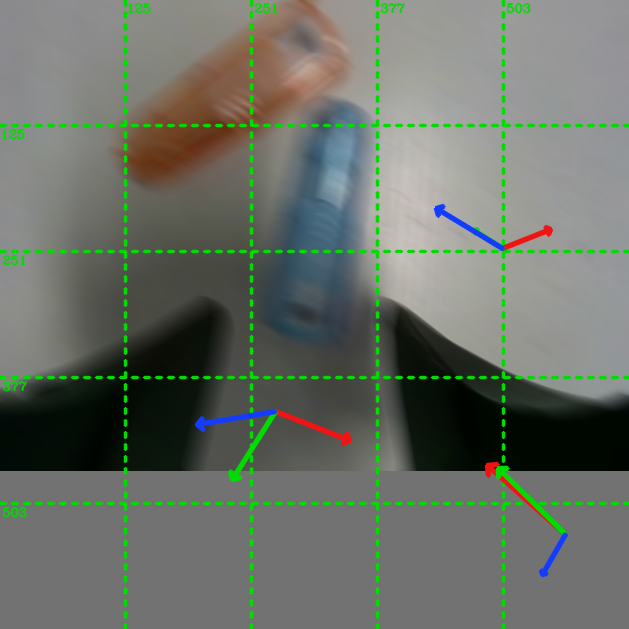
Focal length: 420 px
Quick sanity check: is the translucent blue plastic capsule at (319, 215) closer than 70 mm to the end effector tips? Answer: yes
